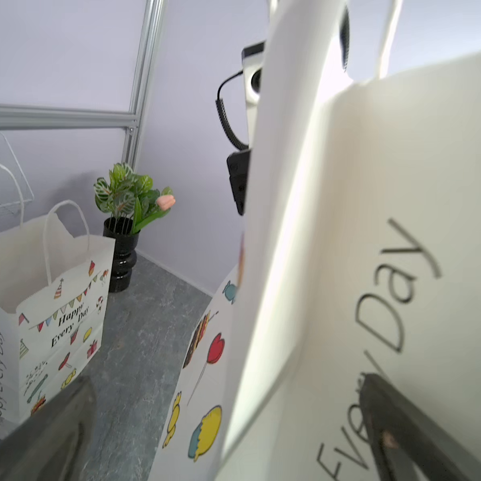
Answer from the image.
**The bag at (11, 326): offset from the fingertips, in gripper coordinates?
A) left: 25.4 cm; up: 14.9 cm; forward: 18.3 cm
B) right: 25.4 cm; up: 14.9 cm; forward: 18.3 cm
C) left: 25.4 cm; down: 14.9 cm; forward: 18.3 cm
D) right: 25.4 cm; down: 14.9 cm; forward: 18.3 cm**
C)

